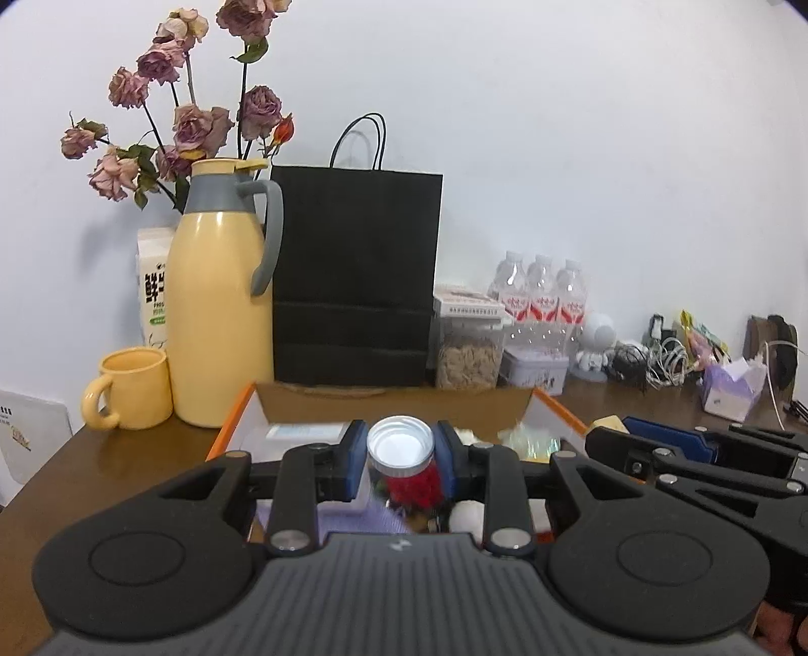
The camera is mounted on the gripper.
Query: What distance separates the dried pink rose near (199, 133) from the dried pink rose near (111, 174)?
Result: 129mm
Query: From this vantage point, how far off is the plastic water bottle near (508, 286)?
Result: 661mm
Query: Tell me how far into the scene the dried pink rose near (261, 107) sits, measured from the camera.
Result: 390mm
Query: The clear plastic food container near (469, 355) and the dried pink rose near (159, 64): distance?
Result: 599mm
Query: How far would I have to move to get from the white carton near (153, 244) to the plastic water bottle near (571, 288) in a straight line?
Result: 711mm
